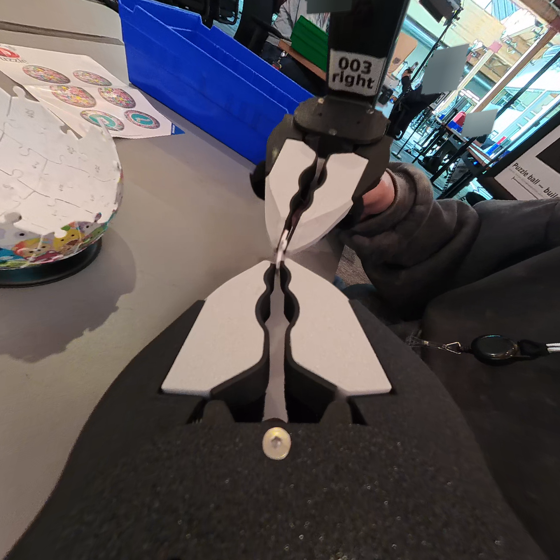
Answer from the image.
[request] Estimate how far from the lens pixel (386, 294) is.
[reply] Approx. 32.8 centimeters
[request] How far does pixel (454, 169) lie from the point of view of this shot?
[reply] Approx. 345.2 centimeters
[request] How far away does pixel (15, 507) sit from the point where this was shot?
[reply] Approx. 11.3 centimeters
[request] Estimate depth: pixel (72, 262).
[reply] Approx. 18.5 centimeters
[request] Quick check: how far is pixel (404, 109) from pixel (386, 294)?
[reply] Approx. 381.4 centimeters
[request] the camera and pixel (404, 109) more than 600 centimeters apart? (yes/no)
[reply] No
